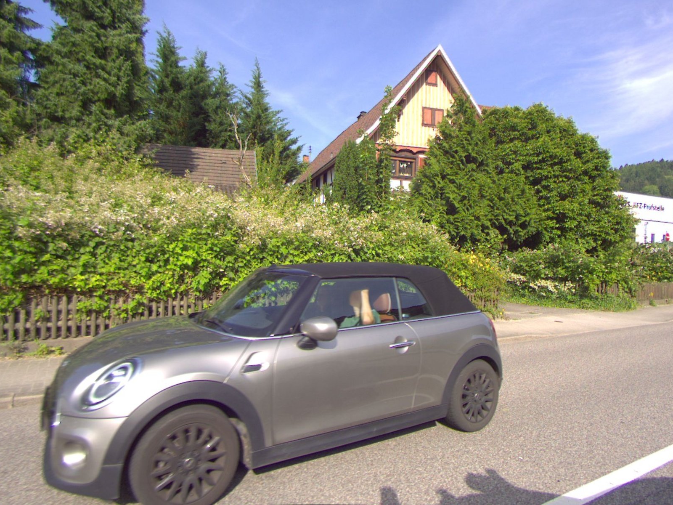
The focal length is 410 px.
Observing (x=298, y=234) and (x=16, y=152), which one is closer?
(x=298, y=234)

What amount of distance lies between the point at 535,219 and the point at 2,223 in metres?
17.4

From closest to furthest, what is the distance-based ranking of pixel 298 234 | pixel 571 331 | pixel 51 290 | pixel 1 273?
pixel 1 273 < pixel 51 290 < pixel 298 234 < pixel 571 331

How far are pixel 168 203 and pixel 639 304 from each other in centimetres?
1414

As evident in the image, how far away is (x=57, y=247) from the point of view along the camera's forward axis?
551 cm

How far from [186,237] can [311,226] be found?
2669 millimetres

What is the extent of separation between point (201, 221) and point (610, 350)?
7.08 metres

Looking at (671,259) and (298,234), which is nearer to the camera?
(298,234)

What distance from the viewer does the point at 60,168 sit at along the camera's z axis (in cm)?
1077

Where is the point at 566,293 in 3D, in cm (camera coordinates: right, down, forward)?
(731, 124, 1342)

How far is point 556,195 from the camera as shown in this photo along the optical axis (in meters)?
18.5

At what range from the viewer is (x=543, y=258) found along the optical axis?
47.8ft

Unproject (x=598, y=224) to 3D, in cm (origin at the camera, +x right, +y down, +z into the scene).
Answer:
(1096, -112, 1775)

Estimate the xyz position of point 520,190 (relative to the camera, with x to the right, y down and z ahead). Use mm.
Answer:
(7757, -2526, 17823)

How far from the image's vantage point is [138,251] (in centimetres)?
602

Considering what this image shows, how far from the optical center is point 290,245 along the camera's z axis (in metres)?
7.37

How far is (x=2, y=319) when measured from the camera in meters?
5.10

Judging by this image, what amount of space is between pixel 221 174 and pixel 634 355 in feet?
60.3

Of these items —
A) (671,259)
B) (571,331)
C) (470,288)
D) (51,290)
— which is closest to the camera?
(470,288)

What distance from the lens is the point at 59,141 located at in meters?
12.7

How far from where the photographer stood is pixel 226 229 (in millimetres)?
6746

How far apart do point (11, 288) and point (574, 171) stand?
66.2ft

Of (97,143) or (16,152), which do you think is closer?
(16,152)
